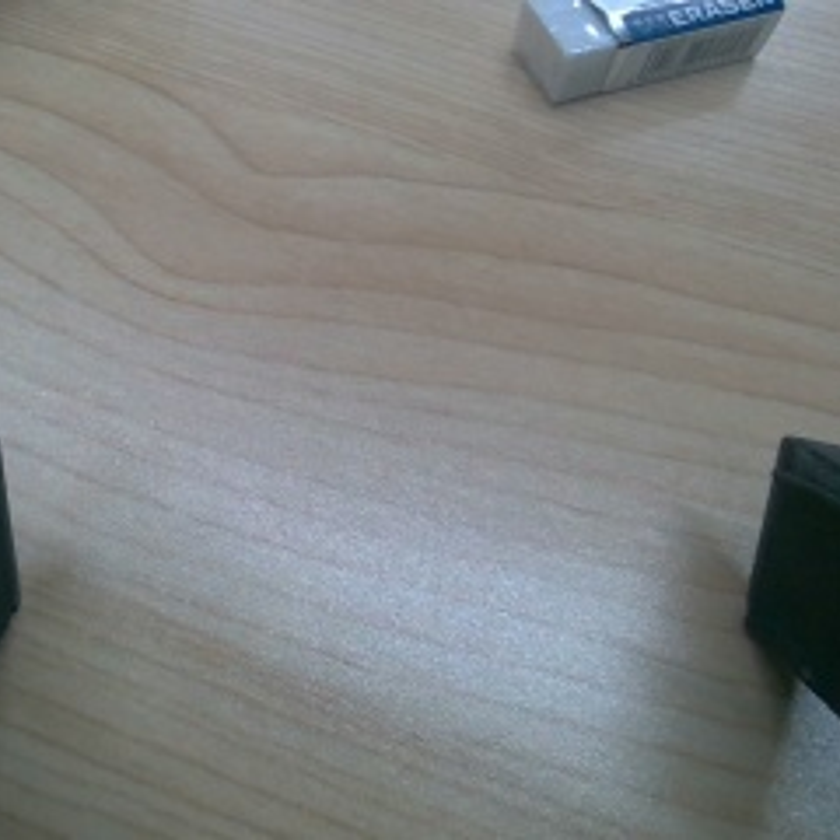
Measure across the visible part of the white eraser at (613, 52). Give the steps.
Real span ≈ 4.5 cm
Edge pixels: (516, 52), (757, 52)
Apparent span = 757 - 516 = 241 px
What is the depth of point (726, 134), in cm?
13.3
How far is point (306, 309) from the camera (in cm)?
11.6
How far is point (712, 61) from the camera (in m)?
0.138
